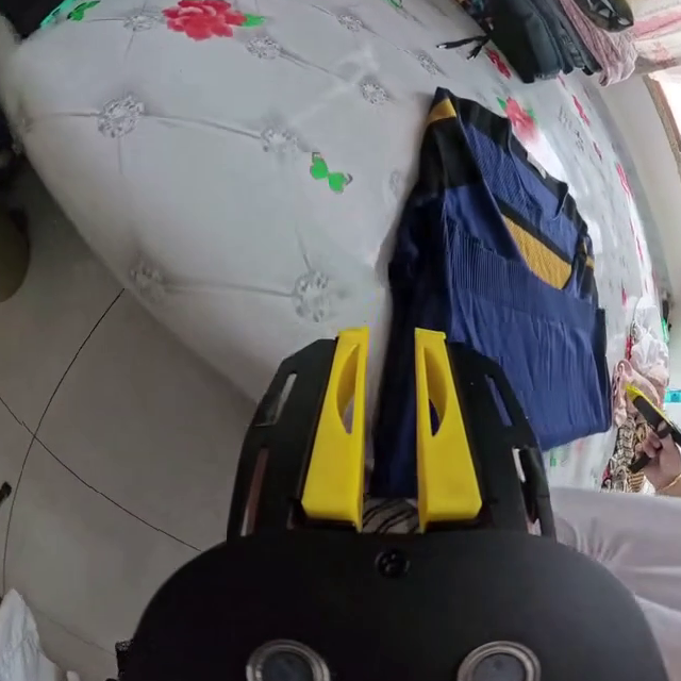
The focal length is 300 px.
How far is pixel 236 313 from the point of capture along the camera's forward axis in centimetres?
17.0

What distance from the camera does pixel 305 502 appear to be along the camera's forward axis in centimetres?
6.5

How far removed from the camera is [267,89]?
0.575ft

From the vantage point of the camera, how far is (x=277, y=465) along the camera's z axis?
74 millimetres

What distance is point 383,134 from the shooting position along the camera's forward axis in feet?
0.73

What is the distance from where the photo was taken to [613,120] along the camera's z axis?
80.7 centimetres

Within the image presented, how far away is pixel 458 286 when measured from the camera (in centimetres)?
24.0

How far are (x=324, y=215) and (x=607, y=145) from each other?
1439mm

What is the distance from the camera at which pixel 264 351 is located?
6.95 inches

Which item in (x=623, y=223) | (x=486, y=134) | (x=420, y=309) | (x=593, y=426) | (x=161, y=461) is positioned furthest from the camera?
(x=623, y=223)

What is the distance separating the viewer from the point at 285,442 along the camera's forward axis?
3.13 inches

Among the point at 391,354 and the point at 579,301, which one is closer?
the point at 391,354

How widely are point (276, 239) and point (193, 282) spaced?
55 mm

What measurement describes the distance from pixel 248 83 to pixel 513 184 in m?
0.32

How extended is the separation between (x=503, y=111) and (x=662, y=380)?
2.615 feet

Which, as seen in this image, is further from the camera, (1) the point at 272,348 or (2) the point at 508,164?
(2) the point at 508,164

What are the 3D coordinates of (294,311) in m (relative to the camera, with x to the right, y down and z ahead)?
(-0.028, -0.018, 0.182)

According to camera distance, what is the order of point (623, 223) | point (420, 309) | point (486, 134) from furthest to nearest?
1. point (623, 223)
2. point (486, 134)
3. point (420, 309)

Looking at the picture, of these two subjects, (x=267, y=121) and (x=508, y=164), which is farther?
(x=508, y=164)

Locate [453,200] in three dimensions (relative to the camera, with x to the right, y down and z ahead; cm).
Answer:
(10.0, -12.9, 24.2)

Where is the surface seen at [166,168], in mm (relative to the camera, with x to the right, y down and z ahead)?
(-107, -97, 146)

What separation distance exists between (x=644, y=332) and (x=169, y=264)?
3.650ft
